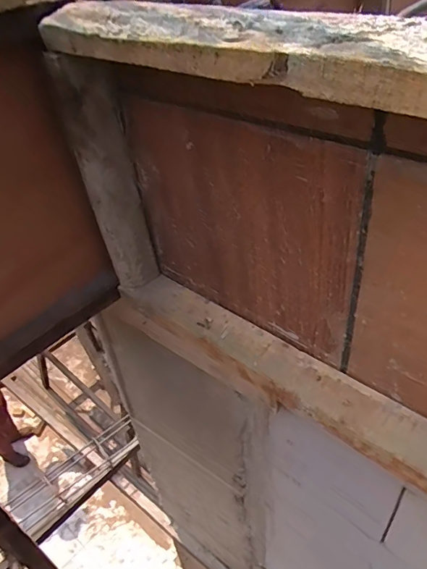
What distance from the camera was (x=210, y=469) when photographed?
42.16 inches

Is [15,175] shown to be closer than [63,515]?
Yes

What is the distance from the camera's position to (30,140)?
467 mm

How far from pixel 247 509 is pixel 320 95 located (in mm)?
1071

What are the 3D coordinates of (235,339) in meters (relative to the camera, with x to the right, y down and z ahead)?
(0.029, 0.073, 0.592)

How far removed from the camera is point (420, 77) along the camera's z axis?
0.817 feet

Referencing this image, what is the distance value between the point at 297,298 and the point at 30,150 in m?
0.336

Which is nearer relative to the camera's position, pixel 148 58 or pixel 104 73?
pixel 148 58

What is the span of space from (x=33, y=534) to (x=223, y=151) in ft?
5.100

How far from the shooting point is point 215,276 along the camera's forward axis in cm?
62.3

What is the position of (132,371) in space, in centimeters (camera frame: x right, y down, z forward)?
(-18.2, 19.5, 100.9)

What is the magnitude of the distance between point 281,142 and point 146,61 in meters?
0.137

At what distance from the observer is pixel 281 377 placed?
0.544 metres

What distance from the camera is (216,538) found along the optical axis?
1397mm

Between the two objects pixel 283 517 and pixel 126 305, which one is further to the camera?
pixel 283 517

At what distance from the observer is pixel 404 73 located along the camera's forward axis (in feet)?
0.834

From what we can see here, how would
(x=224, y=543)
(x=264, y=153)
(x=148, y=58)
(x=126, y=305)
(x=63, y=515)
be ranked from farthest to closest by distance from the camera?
1. (x=63, y=515)
2. (x=224, y=543)
3. (x=126, y=305)
4. (x=264, y=153)
5. (x=148, y=58)

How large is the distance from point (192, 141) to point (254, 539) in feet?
3.546

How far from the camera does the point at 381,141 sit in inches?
13.56

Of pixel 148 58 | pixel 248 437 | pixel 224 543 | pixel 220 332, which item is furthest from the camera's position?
pixel 224 543

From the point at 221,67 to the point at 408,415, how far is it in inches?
15.46

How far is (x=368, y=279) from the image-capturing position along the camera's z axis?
43.7 centimetres

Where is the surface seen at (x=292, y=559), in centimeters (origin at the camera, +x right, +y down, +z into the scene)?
(20.0, 70.0, 114.5)
